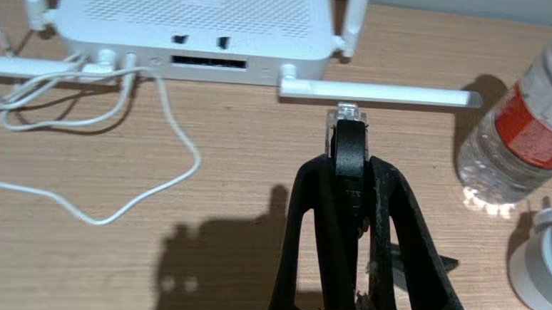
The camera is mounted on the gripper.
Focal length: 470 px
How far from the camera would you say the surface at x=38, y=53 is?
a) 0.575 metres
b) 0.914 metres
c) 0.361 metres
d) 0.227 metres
c) 0.361 metres

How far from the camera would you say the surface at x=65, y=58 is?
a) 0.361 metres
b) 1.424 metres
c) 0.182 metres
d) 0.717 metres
a) 0.361 metres

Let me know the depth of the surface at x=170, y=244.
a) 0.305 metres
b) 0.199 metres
a) 0.305 metres

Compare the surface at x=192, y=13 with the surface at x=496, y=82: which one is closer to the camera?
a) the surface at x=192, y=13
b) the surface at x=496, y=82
a) the surface at x=192, y=13

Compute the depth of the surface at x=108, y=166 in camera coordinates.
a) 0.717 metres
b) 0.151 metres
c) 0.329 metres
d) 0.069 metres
c) 0.329 metres

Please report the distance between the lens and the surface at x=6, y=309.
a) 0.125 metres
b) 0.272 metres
b) 0.272 metres

